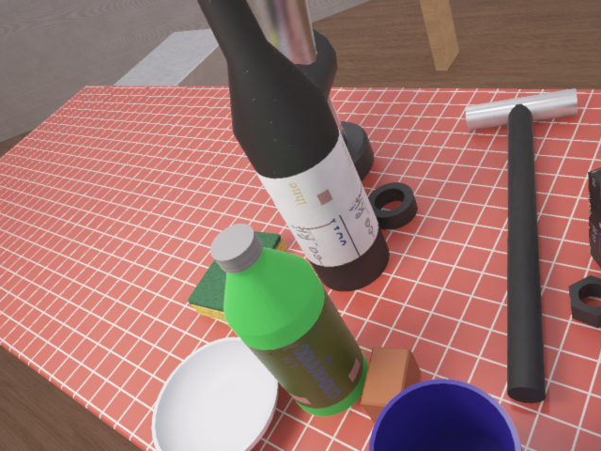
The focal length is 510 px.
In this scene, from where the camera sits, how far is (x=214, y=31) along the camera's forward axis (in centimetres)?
34.1

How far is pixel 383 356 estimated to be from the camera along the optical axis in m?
0.384

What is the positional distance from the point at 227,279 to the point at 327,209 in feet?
0.383

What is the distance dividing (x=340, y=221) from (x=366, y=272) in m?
0.071

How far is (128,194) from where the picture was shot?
30.83 inches

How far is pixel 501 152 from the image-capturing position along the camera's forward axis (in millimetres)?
535

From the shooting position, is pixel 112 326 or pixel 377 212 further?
pixel 112 326

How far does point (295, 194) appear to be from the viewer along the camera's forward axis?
1.322 feet

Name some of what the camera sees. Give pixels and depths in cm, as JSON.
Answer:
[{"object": "bottle", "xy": [289, 322], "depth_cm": 32.8}, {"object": "block", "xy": [388, 378], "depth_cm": 37.0}, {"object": "bowl", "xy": [215, 400], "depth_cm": 45.8}, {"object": "hammer", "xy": [523, 233], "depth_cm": 42.4}]

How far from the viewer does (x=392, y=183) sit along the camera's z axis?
540 mm

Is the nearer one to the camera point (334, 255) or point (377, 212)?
point (334, 255)

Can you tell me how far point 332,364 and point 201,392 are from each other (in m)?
0.157

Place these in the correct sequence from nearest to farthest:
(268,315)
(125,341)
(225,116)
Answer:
(268,315)
(125,341)
(225,116)

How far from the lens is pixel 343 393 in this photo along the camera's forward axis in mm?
394

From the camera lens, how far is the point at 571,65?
1.895m

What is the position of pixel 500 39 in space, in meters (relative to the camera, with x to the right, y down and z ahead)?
(0.865, -0.804, 2.194)

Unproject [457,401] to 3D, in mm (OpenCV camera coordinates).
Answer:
(100, 112, 323)

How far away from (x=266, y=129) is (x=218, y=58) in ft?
4.557
